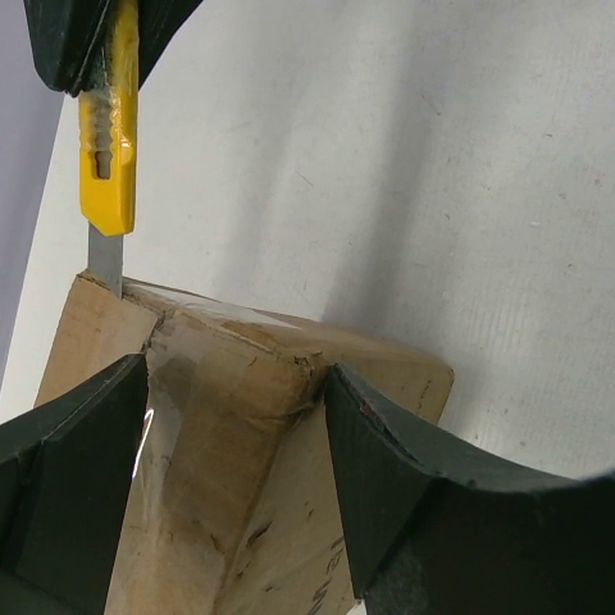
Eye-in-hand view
lateral gap from the fingertips to the express box @ column 228, row 436 = left by 0.001 metres
jaw tips to the knife @ column 110, row 141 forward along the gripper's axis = 0.059 metres
lateral move to align with the knife @ column 110, row 141 = left by 0.040 metres
the express box @ column 228, row 436 depth estimate = 0.140 metres
